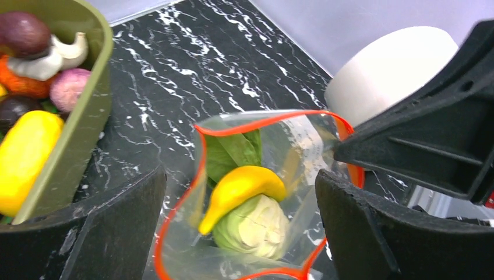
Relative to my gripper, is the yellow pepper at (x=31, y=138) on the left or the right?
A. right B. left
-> B.
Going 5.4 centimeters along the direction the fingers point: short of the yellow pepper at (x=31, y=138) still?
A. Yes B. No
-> A.
